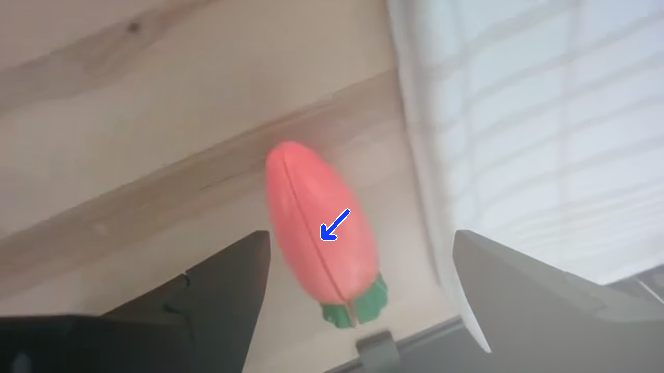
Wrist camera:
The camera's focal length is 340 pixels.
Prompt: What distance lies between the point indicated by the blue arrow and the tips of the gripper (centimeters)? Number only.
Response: 1.9

